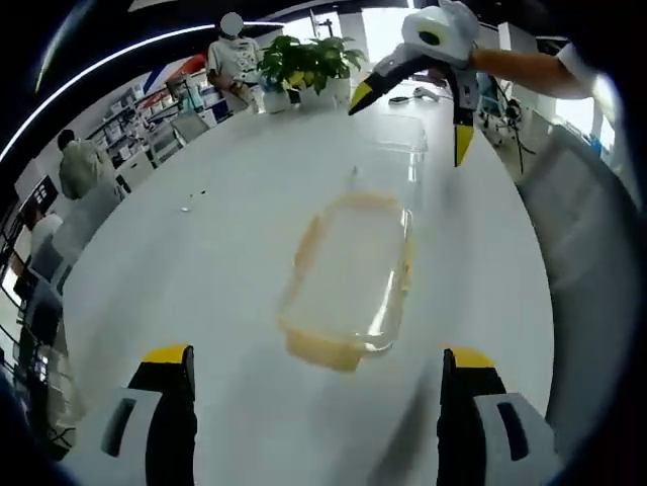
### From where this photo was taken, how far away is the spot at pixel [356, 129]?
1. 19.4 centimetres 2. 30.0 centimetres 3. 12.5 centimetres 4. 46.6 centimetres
4

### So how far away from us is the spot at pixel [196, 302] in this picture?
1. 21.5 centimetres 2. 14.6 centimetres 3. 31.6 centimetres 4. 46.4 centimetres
1

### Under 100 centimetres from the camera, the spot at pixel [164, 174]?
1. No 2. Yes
2

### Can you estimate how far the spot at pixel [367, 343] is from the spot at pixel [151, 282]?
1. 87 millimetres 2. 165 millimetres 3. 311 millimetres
3

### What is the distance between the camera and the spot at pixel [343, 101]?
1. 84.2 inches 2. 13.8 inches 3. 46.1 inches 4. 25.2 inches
4

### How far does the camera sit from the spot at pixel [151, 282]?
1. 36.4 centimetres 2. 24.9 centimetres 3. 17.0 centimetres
2

